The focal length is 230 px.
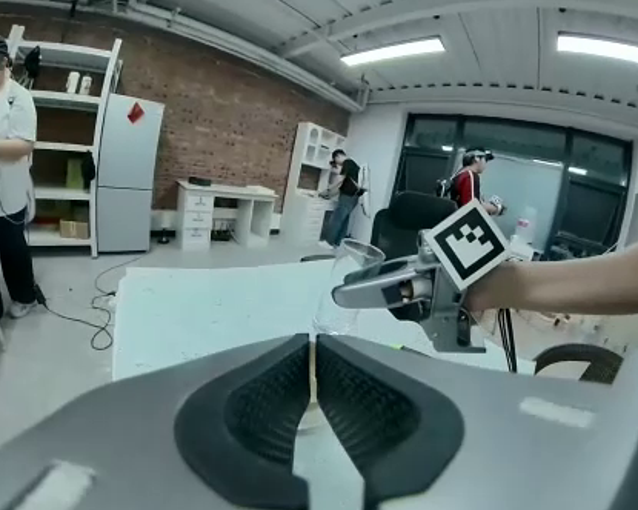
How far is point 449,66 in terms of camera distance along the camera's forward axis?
2.199m

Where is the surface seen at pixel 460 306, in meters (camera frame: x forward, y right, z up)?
(0.215, 0.141, -0.054)

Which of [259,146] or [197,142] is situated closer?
[197,142]

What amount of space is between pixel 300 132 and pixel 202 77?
5.468ft

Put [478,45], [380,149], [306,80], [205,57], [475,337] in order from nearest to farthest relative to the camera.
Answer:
[475,337] → [478,45] → [205,57] → [306,80] → [380,149]

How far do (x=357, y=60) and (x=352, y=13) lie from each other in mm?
534

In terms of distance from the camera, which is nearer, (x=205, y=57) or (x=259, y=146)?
(x=205, y=57)

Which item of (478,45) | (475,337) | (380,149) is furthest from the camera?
(380,149)

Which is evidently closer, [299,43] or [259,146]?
[299,43]

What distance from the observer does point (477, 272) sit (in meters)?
0.197

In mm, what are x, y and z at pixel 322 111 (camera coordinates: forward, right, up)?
(3581, 69, 2502)

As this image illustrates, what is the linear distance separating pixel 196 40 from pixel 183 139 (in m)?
1.262

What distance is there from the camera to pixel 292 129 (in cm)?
333.1

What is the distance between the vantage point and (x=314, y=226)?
359.1cm

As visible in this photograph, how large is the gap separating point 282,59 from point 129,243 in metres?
2.819

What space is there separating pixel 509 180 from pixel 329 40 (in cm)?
310.2

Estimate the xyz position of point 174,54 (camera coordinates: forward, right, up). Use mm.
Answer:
(1798, -1676, 2268)

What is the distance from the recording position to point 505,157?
273.3 cm

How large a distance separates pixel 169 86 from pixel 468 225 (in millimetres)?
3167

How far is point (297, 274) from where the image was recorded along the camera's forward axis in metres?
0.716

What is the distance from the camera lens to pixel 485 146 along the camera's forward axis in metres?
2.901

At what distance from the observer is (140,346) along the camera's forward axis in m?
0.307

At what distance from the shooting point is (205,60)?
6.770 ft
